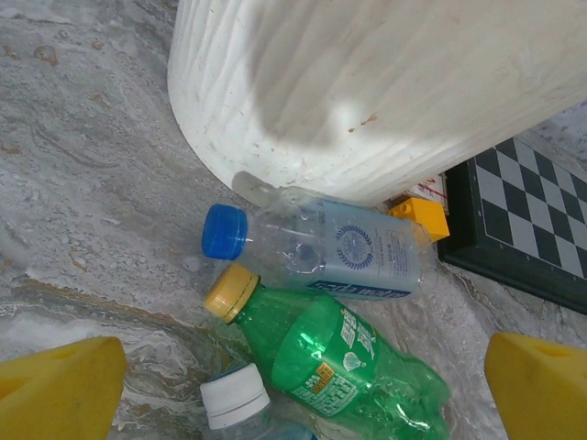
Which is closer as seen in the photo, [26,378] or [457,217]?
[26,378]

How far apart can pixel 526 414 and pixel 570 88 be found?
0.421ft

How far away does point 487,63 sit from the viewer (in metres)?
0.128

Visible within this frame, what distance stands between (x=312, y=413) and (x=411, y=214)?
174 millimetres

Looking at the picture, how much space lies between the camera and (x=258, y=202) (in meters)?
0.258

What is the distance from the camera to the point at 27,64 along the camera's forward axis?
22.5 cm

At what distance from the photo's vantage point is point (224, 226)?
0.660 feet

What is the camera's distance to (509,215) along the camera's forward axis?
36.0cm

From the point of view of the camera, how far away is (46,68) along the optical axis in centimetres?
23.0

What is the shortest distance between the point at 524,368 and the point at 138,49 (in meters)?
0.302

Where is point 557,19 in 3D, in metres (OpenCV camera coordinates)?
(0.081, -0.062, 0.111)

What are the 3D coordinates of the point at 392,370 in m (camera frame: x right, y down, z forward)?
(0.053, 0.084, 0.201)

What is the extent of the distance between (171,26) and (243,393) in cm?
28.3

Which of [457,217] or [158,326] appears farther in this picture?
[457,217]

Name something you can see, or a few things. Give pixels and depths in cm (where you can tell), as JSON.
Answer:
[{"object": "white-capped clear bottle", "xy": [237, 399]}, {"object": "black-and-white checkerboard", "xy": [532, 229], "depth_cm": 37.2}, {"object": "small yellow cube", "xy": [424, 215], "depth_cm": 30.9}]

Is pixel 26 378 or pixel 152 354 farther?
pixel 152 354

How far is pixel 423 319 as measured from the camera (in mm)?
306

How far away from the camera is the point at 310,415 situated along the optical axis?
229mm
